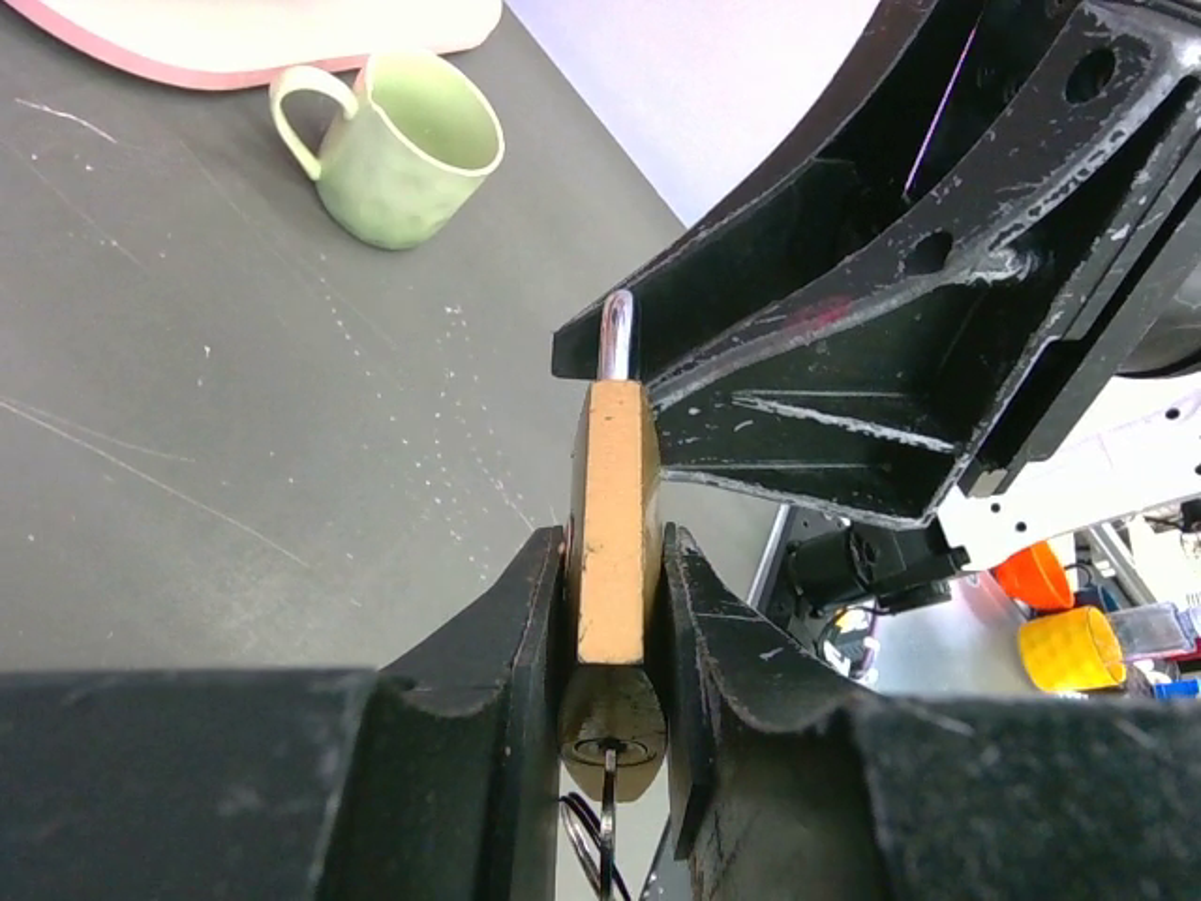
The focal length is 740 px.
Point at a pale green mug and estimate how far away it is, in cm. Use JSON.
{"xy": [404, 160], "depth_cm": 39.9}
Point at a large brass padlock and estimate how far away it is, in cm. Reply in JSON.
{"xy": [614, 509], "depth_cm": 10.6}
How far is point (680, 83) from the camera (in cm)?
70.6
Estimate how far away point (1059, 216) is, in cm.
12.3
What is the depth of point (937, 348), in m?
0.150
